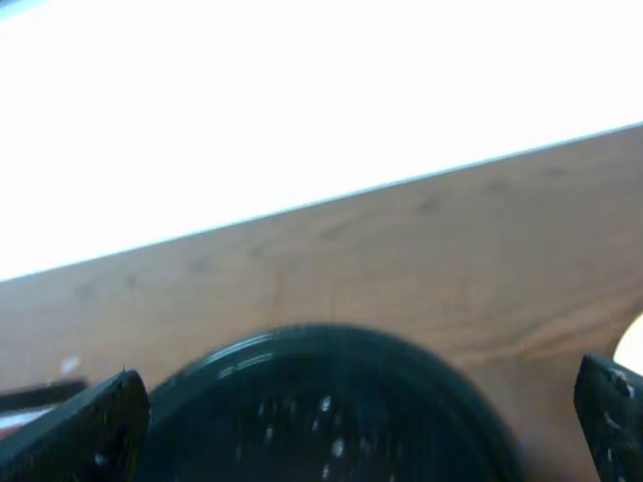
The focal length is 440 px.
[request] how far away is the point at (198, 85) from the camera in this shot
Report lengths in inches. A rough figure will do. Leave out the unit.
[reply] 23
[request] Which of the point at (257, 180) and the point at (437, 418) is at the front, depth-wise?
[reply] point at (437, 418)
[request] Find which of the point at (598, 28) and the point at (97, 284) lies farther from the camera.
[reply] point at (97, 284)
[request] Looking at this photo, what's the depth of the point at (176, 421), in inches? A rough figure will do. Leave out the unit.
[reply] 16
[request] The point at (286, 66) and the point at (257, 180): distance, in inches? A rough figure will do. Leave out the unit.
[reply] 7
[request] From where this photo was taken, how far away is the point at (286, 66), in inches? A rough figure will do. Leave out the unit.
[reply] 22
[request] Let me check the distance from the point at (437, 418) to the point at (176, 421). Report lengths in inches. A rough figure will do. Leave out the unit.
[reply] 9
